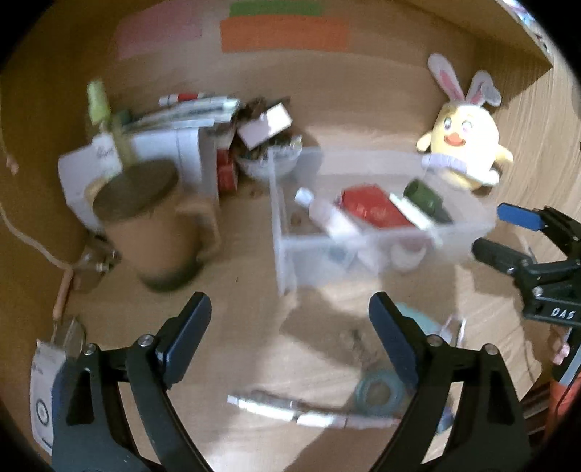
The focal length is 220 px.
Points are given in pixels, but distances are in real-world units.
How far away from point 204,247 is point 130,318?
0.12 m

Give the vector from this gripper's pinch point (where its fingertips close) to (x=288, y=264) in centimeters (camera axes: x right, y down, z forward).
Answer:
(-0.1, -1.1, 4.9)

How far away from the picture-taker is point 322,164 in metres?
0.29

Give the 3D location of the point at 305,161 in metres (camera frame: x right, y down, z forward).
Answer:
(0.021, -0.097, 0.285)

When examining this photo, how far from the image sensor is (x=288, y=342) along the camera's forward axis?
18.2 cm

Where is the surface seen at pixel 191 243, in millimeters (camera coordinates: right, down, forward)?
(-96, 8, 202)

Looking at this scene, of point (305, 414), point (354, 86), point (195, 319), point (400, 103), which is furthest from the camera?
point (400, 103)

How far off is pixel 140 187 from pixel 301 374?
204 mm

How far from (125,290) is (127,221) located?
0.13 m

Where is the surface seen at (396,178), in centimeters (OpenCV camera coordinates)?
(16.7, -8.9, 31.6)

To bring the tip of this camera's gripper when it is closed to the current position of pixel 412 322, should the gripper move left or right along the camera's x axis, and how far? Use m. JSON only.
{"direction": "right", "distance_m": 0.052}

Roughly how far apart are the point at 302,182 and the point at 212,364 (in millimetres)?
251

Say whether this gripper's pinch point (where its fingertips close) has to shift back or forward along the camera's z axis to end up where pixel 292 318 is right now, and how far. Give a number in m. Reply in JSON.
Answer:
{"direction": "forward", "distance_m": 0.068}

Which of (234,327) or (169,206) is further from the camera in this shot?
(234,327)

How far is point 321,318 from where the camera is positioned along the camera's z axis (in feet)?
0.65

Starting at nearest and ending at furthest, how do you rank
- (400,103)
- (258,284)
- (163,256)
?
(163,256) < (258,284) < (400,103)

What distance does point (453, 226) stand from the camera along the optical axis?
0.17m

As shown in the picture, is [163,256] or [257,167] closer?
[163,256]

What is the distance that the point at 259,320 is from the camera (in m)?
0.20

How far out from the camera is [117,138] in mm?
163

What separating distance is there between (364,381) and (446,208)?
26.8cm

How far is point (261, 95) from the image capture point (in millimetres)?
316

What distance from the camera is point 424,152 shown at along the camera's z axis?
1.361ft

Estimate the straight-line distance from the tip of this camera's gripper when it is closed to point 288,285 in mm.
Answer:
79

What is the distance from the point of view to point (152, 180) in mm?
157

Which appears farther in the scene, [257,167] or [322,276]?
[257,167]

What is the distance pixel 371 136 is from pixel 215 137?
11.99 inches
